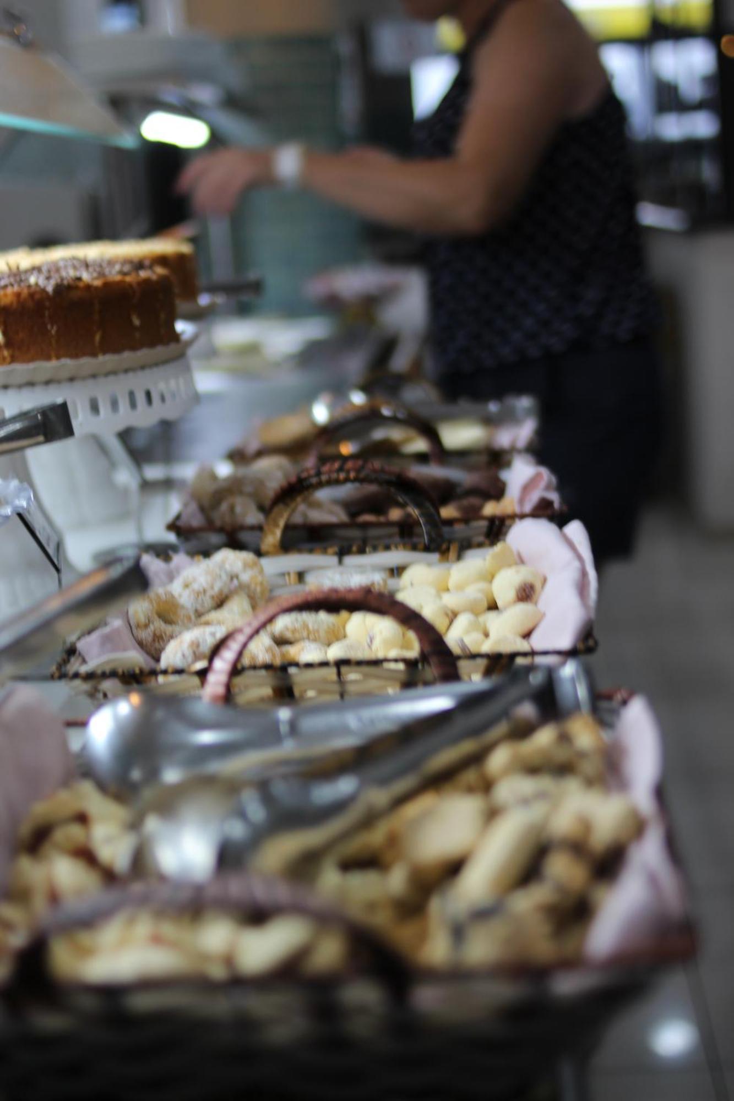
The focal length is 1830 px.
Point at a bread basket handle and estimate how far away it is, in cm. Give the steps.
Location: (327, 604)
Opposite edges: (219, 644), (431, 624)
Size in pixels = √((431 − 219)² + (644 − 624)²) = 213 px
True size ≈ 13.8 cm
Depth = focal length × true size ÷ size in pixels = 1830 × 13.8 ÷ 213 = 118.6 cm
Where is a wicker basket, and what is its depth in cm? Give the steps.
Location: (325, 672)
Opposite edges: (52, 672), (594, 642)
Size in pixels = √((594 − 52)² + (672 − 642)²) = 543 px
True size ≈ 36.7 cm
Depth = focal length × true size ÷ size in pixels = 1830 × 36.7 ÷ 543 = 123.7 cm
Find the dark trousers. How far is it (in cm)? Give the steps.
Location: (588, 430)
Opposite edges: (549, 358), (630, 549)
Size in pixels = √((630 − 549)² + (549 − 358)²) = 207 px
True size ≈ 30.0 cm
Depth = focal length × true size ÷ size in pixels = 1830 × 30.0 ÷ 207 = 265.2 cm
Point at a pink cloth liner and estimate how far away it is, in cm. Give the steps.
Location: (648, 854)
Opposite edges: (632, 951), (643, 698)
Size in pixels = √((643 − 632)² + (951 − 698)²) = 253 px
True size ≈ 13.4 cm
Depth = focal length × true size ÷ size in pixels = 1830 × 13.4 ÷ 253 = 96.9 cm
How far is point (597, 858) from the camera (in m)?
0.993
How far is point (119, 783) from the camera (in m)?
1.089
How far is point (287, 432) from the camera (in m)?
2.037
